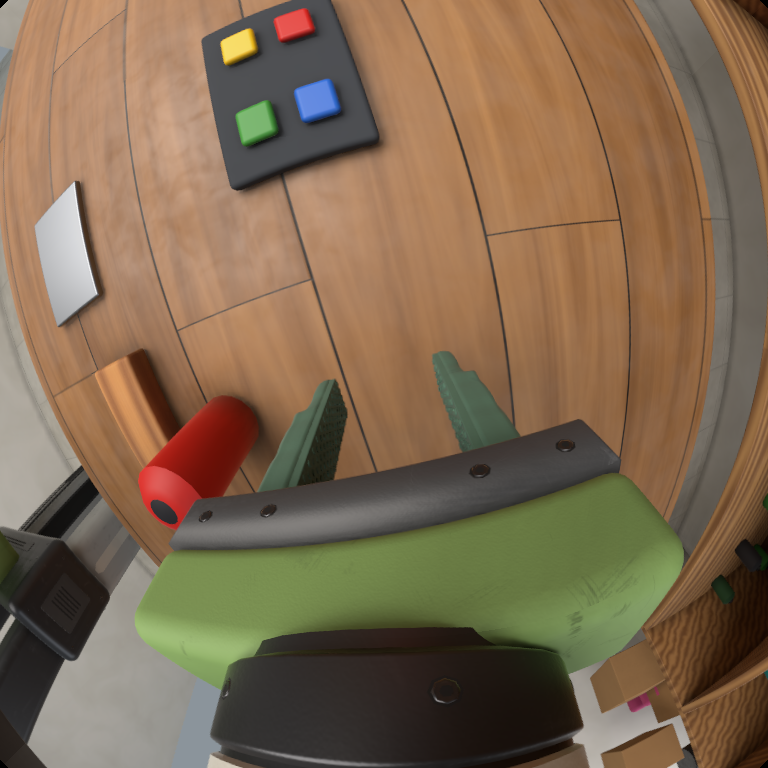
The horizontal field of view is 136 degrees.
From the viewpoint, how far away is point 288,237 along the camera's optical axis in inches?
8.94

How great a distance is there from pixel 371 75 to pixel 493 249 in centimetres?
17.7

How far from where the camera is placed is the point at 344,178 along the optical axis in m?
0.210

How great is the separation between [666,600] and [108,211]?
52.60 inches

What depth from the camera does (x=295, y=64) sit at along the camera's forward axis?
156 millimetres

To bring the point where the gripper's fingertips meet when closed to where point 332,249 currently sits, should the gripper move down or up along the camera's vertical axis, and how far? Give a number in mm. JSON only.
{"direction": "up", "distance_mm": 104}

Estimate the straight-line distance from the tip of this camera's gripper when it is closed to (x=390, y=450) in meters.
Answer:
0.130

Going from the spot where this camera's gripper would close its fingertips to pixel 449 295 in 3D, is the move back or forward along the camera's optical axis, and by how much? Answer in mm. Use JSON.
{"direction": "forward", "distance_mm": 60}

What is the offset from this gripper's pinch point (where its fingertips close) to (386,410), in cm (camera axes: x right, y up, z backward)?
(0.0, -2.3, -9.8)

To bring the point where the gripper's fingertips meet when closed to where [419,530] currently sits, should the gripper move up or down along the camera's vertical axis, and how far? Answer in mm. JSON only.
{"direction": "down", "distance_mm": 27}

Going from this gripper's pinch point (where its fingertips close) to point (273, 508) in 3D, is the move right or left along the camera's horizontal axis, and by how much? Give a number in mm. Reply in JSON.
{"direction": "left", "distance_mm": 29}

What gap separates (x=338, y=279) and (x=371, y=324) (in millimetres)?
44

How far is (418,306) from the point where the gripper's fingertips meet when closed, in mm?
92

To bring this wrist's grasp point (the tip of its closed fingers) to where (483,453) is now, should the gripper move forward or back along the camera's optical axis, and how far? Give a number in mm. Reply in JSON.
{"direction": "back", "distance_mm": 115}

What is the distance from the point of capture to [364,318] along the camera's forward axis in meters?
0.253

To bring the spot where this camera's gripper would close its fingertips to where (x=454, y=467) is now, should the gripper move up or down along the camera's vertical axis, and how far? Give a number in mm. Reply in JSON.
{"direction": "down", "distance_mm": 18}

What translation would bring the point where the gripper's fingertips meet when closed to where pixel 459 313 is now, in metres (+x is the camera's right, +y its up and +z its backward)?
(0.058, 0.057, -0.065)

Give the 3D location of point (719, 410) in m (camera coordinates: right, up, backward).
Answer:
(2.028, -0.160, -1.197)

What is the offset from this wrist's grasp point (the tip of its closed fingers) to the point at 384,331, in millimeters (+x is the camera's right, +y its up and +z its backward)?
(-2, 43, -71)

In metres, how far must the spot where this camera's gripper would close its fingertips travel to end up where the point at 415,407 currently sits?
0.102
